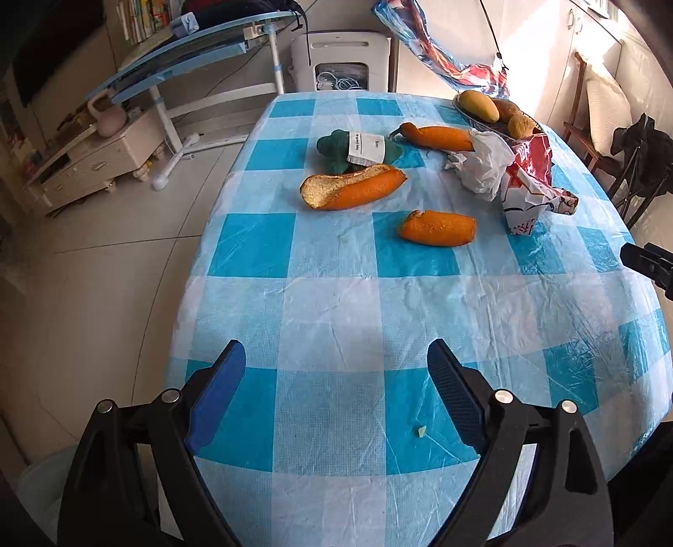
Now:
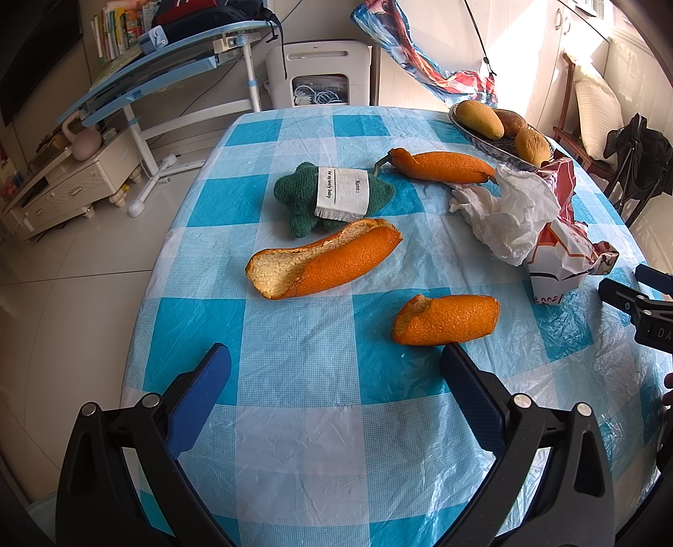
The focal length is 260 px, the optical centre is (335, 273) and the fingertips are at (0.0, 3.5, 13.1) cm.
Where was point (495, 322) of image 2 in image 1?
[473, 233]
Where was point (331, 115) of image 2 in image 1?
[355, 98]
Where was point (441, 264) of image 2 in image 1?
[436, 199]
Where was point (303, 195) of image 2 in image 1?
[339, 147]
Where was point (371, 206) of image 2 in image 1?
[386, 158]
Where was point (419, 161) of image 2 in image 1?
[423, 132]
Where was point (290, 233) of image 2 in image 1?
[329, 172]
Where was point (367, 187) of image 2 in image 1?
[384, 145]
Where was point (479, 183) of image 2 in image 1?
[469, 151]
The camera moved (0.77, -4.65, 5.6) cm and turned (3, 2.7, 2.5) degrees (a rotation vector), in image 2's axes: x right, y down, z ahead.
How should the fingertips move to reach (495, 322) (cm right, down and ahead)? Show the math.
Same point in image 1: (473, 233)
Lens distortion: too large to triangulate
Depth by eye ≈ 10.6 cm
Right of the camera ≈ 7.7 cm
Down from the camera ≈ 2.4 cm
Offset = (right, down, depth) - fingertips = (7.7, 2.4, 10.6) - (0.0, 3.5, 13.1) = (7.7, -1.1, -2.5) cm
Would closing now pinch that exact spot? no
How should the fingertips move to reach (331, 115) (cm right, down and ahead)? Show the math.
Same point in image 1: (355, 98)
Lens distortion: too large to triangulate
Depth by eye ≈ 25.3 cm
Right of the camera ≈ -0.4 cm
Down from the camera ≈ -17.8 cm
Offset = (right, down, depth) - fingertips = (-0.4, -17.8, 25.3) - (0.0, 3.5, 13.1) = (-0.4, -21.3, 12.2) cm
Would closing now pinch that exact spot? no
